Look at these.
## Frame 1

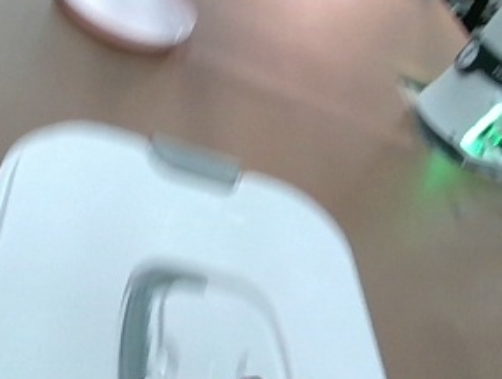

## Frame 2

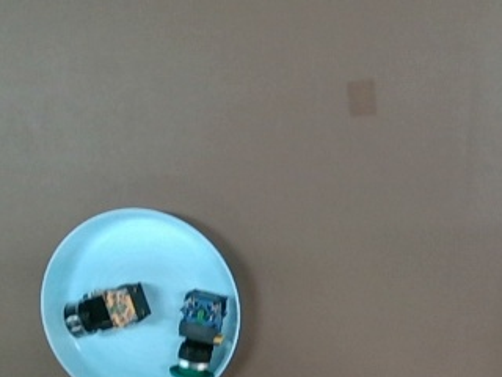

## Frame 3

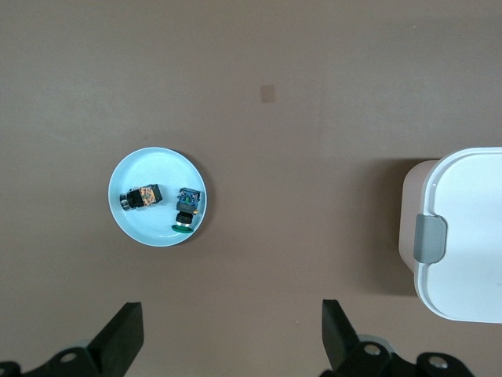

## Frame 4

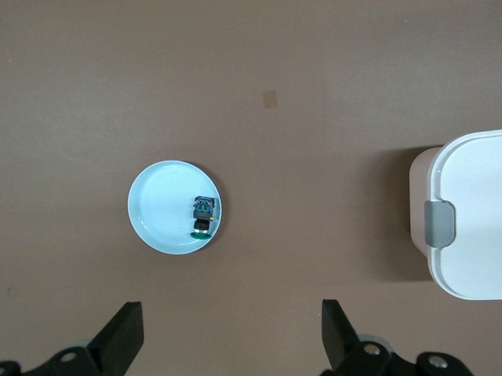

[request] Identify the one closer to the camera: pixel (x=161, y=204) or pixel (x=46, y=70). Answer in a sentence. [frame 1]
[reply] The nearer one is pixel (x=161, y=204).
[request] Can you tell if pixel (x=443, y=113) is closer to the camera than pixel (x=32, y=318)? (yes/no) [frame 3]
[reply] yes
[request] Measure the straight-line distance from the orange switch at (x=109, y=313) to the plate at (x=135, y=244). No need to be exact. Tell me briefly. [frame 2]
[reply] Somewhere around 66 mm.
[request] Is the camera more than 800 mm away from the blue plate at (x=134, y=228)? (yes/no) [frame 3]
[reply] no
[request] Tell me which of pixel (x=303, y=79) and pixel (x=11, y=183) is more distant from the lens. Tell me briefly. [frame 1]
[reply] Pixel (x=303, y=79).
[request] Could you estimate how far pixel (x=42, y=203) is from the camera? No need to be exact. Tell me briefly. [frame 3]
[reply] 588 mm or so.
